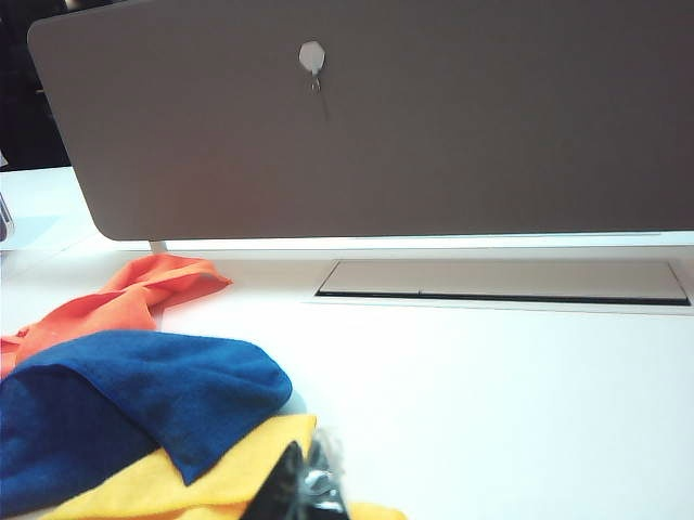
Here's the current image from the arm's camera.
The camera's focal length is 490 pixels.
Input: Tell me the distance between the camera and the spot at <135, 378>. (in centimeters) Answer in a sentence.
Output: The depth is 32.5 cm.
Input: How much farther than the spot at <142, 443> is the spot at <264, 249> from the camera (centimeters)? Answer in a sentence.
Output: Depth difference is 39.6 cm.
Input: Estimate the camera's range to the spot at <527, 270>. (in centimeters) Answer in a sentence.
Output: I'd estimate 55.7 cm.
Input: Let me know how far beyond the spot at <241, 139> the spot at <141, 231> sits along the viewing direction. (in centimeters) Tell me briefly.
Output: Approximately 11.9 cm.
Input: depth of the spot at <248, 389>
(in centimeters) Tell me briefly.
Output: Roughly 34.2 cm.
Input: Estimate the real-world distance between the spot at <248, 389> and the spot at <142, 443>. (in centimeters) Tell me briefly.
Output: 7.7 cm or so.
